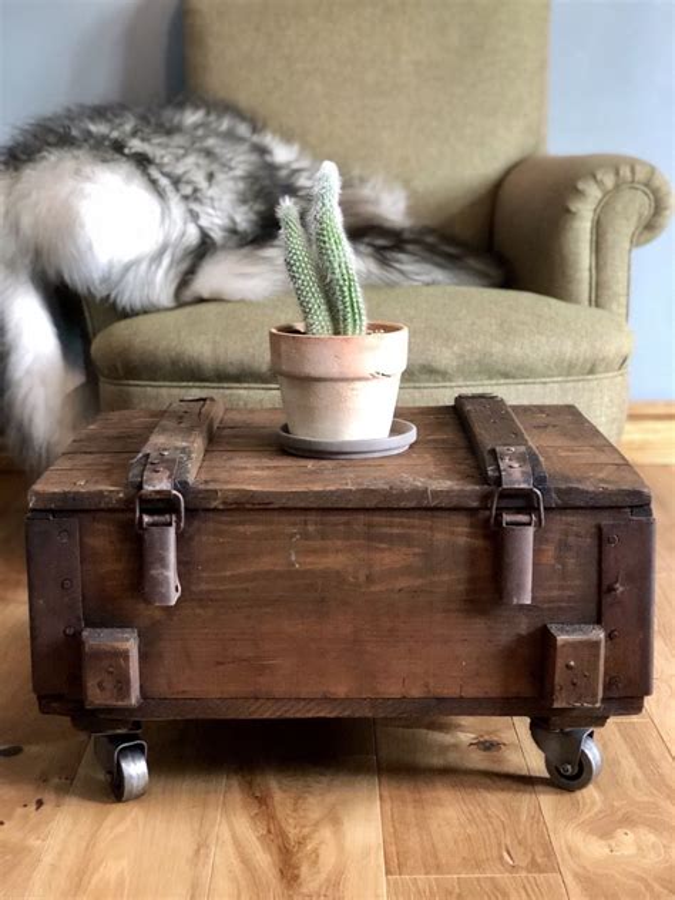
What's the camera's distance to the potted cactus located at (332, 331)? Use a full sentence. From the viewpoint of this photo, the potted cactus located at (332, 331) is 6ft away.
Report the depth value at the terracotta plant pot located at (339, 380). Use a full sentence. As far as I can tell, the terracotta plant pot located at (339, 380) is 6ft from the camera.
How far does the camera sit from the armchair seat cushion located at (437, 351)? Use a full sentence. The distance from the camera to the armchair seat cushion located at (437, 351) is 7ft.
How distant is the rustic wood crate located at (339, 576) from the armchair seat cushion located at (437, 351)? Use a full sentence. The estimated distance from the rustic wood crate located at (339, 576) to the armchair seat cushion located at (437, 351) is 2ft.
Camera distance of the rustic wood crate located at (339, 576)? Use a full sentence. The rustic wood crate located at (339, 576) lies at roughly 5ft from the camera.
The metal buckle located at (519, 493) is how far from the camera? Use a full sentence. The metal buckle located at (519, 493) is at a depth of 5ft.
